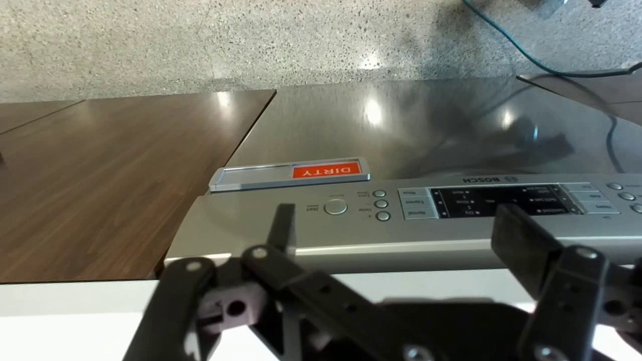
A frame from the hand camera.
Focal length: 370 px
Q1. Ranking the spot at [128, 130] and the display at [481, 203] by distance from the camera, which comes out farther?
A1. spot at [128, 130]

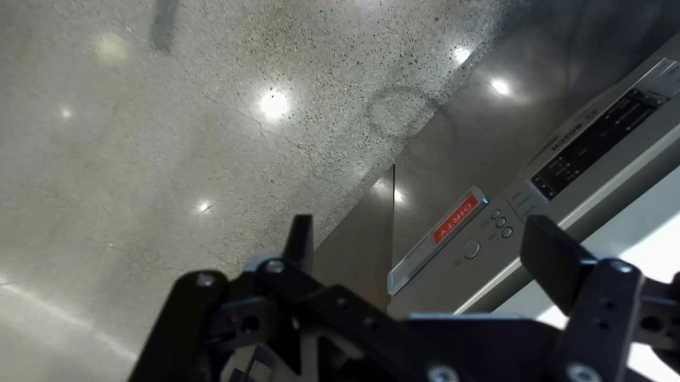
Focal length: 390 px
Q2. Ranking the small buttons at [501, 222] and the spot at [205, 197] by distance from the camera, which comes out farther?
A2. spot at [205, 197]

